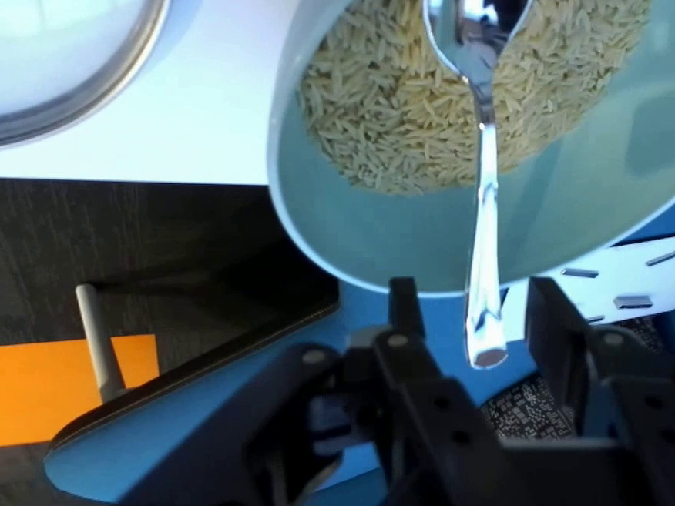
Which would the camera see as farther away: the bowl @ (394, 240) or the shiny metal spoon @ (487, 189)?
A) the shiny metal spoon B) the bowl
B)
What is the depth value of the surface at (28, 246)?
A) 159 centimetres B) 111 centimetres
B)
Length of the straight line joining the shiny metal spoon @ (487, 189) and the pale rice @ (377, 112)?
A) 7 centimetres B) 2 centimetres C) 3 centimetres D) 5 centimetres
D)
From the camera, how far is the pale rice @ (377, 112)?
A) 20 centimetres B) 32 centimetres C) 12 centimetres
A)
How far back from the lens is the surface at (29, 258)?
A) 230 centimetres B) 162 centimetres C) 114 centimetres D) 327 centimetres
C)
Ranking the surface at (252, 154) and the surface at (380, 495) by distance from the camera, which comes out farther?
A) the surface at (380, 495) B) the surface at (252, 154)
A)
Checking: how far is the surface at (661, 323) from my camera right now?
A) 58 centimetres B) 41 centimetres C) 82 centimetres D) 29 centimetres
C)
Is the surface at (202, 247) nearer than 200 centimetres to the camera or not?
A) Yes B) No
A)
